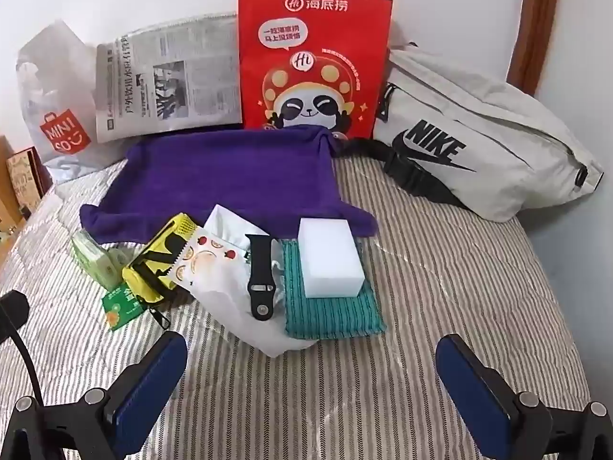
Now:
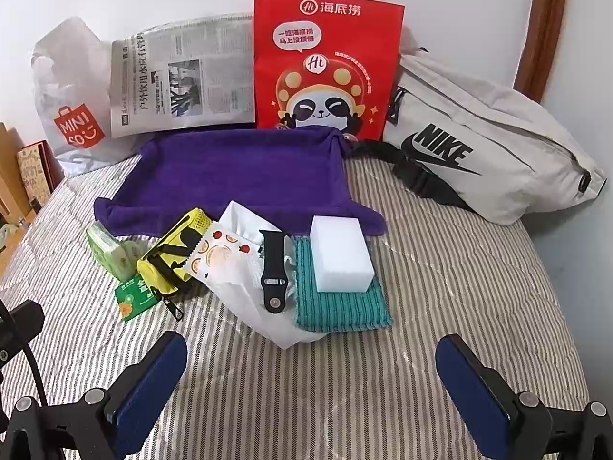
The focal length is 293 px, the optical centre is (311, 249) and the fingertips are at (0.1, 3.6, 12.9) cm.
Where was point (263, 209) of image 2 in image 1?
[250, 212]
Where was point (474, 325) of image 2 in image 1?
[471, 327]
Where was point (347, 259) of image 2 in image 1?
[336, 263]
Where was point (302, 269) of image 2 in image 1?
[290, 274]
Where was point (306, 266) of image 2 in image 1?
[293, 270]
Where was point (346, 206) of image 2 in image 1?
[336, 207]
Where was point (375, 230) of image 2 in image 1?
[366, 231]
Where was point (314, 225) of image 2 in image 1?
[302, 228]
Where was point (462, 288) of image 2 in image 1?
[457, 289]
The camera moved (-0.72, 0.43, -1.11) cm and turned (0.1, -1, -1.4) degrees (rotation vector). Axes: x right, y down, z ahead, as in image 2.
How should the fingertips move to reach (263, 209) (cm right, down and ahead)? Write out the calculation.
Match in image 1: (250, 212)
Lens distortion: small
With the camera's turn undone = (250, 212) rotated by (-0.1, 1, 1.4) degrees = (256, 211)
Disparity in x = 256 - 263 = -7 px, too small to triangulate
Depth by eye ≈ 34.1 cm
Right of the camera = (x - centre x) * depth / focal length = (263 - 311) * 34.1 / 293 = -5.6 cm
Down from the camera = (y - centre y) * depth / focal length = (209 - 249) * 34.1 / 293 = -4.7 cm
From the fingertips = (right, down, depth) - fingertips = (-5.6, -4.7, 34.1) - (0.1, 3.6, 12.9) = (-5.7, -8.3, 21.2) cm
Would closing now pinch that exact spot? no
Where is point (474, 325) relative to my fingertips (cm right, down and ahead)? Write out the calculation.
Match in image 1: (471, 327)
Lens distortion: too large to triangulate
Depth by eye ≈ 28.8 cm
Right of the camera ≈ 18.5 cm
Down from the camera ≈ 8.6 cm
From the fingertips = (right, down, depth) - fingertips = (18.5, 8.6, 28.8) - (0.1, 3.6, 12.9) = (18.4, 5.0, 15.9) cm
Would closing now pinch that exact spot? no
